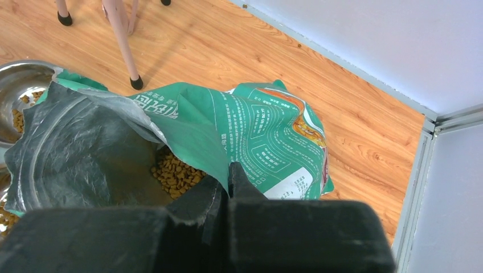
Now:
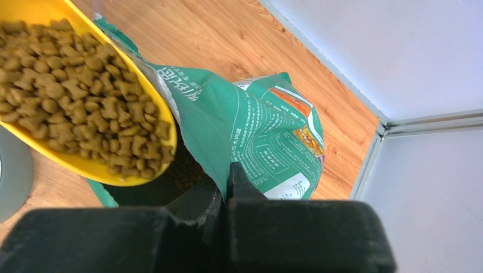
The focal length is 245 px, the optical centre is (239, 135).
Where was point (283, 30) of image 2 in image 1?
[299, 46]
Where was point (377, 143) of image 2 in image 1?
[428, 142]
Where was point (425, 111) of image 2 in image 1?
[480, 98]
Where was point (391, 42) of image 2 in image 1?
[415, 33]
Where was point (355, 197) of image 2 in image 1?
[412, 204]
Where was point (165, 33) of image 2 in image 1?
[188, 70]
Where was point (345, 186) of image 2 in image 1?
[396, 193]
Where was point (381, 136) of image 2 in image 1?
[432, 134]
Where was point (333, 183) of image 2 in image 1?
[380, 191]
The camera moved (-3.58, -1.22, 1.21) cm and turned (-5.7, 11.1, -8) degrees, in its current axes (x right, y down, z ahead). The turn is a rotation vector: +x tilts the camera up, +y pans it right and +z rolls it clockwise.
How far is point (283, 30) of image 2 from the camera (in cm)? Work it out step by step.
Match in image 1: (299, 46)
Lens distortion: small
Without the rotation = (299, 46) rotated by (5.7, -11.1, 8) degrees = (265, 27)
Shift in x = 265 - 283 = -18 px
Pixels from centre = 265 - 239 = 26 px
Depth = (focal length * move right - pixels from centre * move ahead) / shift = (245 * (-3.58) - 26 * 1.21) / (-18) = (-877.1 - 31.46) / (-18) = -908.56 / (-18) = 50.5 cm
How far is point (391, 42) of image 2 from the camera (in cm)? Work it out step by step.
Match in image 1: (415, 33)
Lens distortion: small
Without the rotation = (415, 33) rotated by (5.7, -11.1, 8) degrees = (369, 38)
Shift in x = 369 - 391 = -22 px
Pixels from centre = 369 - 239 = 130 px
Depth = (focal length * move right - pixels from centre * move ahead) / shift = (245 * (-3.58) - 130 * 1.21) / (-22) = (-877.1 - 157.3) / (-22) = -1034.4 / (-22) = 47.0 cm
